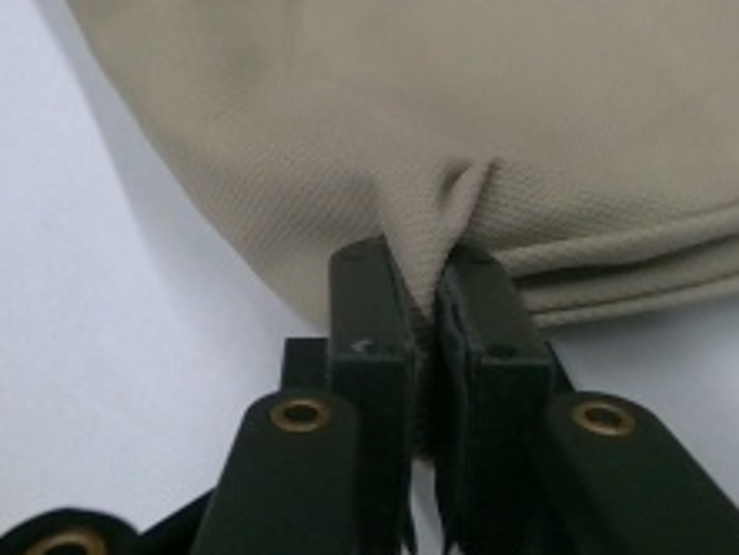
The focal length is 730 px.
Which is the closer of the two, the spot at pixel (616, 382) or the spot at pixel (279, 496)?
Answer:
the spot at pixel (279, 496)
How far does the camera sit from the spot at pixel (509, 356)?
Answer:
~7.3 cm
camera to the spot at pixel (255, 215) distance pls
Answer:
~9.7 cm
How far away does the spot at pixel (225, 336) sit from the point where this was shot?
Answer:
~12.8 cm
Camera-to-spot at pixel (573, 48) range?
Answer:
~12.3 cm
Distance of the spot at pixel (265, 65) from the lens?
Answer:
~12.4 cm
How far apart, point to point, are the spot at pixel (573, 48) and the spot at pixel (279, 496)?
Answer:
~9.6 cm
